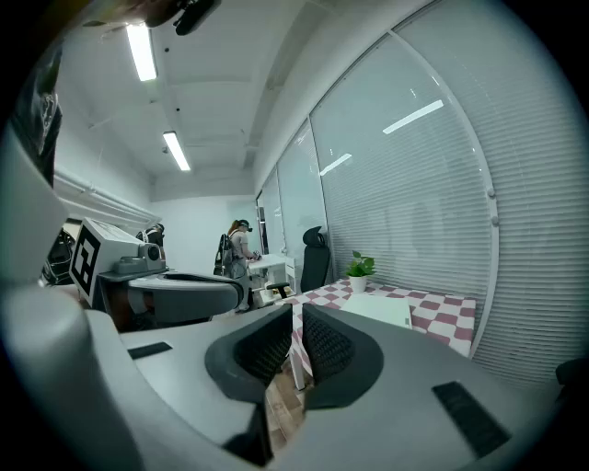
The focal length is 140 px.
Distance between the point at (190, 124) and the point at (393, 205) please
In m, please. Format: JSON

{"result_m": 3.37}

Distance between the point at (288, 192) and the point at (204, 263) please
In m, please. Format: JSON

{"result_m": 3.12}

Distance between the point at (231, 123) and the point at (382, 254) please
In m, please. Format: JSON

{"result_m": 3.24}

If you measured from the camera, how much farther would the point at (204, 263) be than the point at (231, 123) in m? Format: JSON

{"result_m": 1.23}

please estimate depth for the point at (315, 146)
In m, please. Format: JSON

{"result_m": 1.25}

